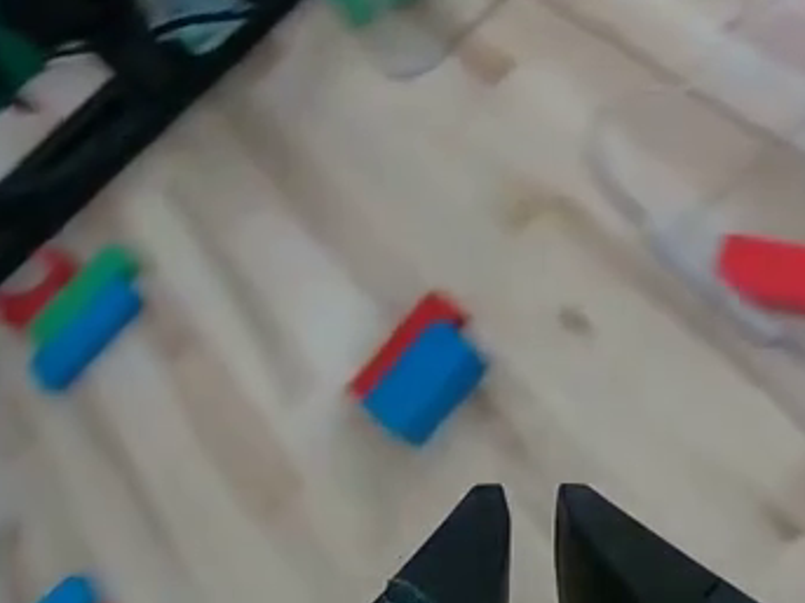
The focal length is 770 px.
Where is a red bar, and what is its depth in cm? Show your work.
Pixel: (437, 308)
Edges: (354, 376), (454, 303)
Size in the image = sqrt((454 - 354)^2 + (376 - 303)^2) = 124 px
True size: about 6.9 cm
Depth = focal length * true size / size in the image = 770 * 6.9 / 124 = 42.8 cm
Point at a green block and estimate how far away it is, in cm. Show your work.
Pixel: (113, 261)
Edges: (28, 330), (129, 253)
Size in the image = sqrt((129 - 28)^2 + (330 - 253)^2) = 127 px
True size: about 9.1 cm
Depth = focal length * true size / size in the image = 770 * 9.1 / 127 = 55.2 cm
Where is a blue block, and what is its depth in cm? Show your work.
Pixel: (425, 385)
Edges: (387, 425), (465, 341)
Size in the image = sqrt((465 - 387)^2 + (425 - 341)^2) = 115 px
True size: about 5.9 cm
Depth = focal length * true size / size in the image = 770 * 5.9 / 115 = 39.5 cm
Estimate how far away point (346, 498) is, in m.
0.420
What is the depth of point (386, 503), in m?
0.410
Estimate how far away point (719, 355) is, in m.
0.373
